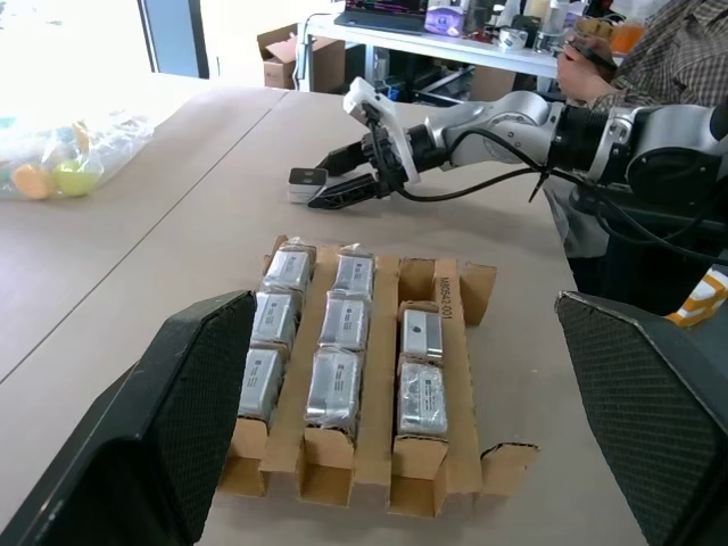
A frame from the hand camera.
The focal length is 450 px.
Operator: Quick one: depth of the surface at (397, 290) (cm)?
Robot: ~30.8 cm
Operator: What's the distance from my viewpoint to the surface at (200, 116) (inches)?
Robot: ~24.3 in
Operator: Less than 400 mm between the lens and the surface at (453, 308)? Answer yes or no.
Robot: yes
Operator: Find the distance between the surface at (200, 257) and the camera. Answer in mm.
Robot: ~374 mm
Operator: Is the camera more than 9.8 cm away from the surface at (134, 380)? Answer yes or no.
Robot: no
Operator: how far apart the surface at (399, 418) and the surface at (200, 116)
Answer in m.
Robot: ~0.548 m
